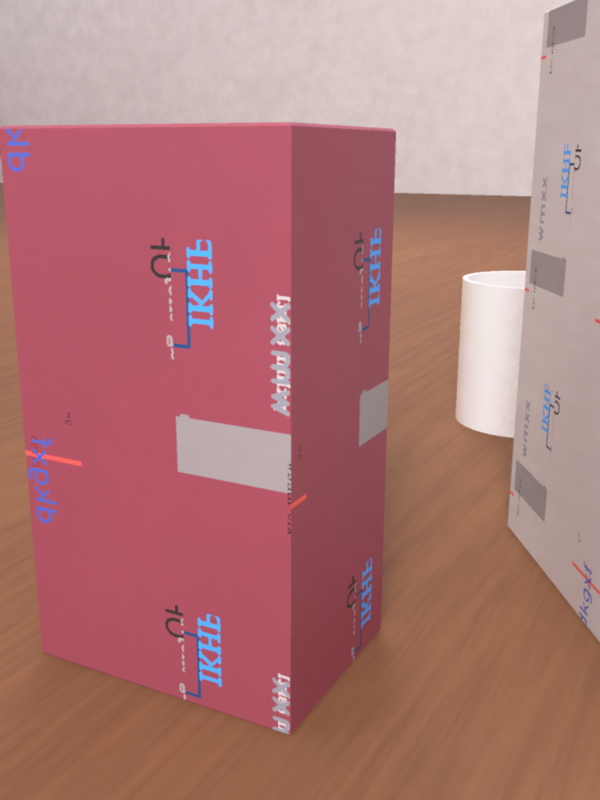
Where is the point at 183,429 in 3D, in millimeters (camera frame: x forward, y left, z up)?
(242, 32, -8)

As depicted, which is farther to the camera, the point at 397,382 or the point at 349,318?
the point at 397,382

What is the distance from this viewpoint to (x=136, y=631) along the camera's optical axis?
0.268 meters

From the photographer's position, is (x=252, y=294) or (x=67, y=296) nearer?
(x=252, y=294)

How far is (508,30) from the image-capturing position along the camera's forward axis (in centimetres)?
326.5

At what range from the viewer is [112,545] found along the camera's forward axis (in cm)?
26.4

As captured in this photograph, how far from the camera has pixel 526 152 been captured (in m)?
3.338

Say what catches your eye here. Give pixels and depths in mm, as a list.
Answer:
- box (205, 399): 236 mm

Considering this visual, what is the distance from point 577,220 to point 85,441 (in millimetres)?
182

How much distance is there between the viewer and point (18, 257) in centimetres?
25.4

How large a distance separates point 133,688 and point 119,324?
0.113 metres

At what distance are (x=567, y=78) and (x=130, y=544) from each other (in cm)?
21.9

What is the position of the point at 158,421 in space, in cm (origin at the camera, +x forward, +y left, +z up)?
(24.5, 3.9, -0.6)

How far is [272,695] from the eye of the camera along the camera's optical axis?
24.9 centimetres

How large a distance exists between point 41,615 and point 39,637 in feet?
0.061

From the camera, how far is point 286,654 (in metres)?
0.243

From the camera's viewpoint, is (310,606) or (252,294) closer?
(252,294)

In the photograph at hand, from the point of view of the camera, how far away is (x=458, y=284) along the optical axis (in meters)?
1.107
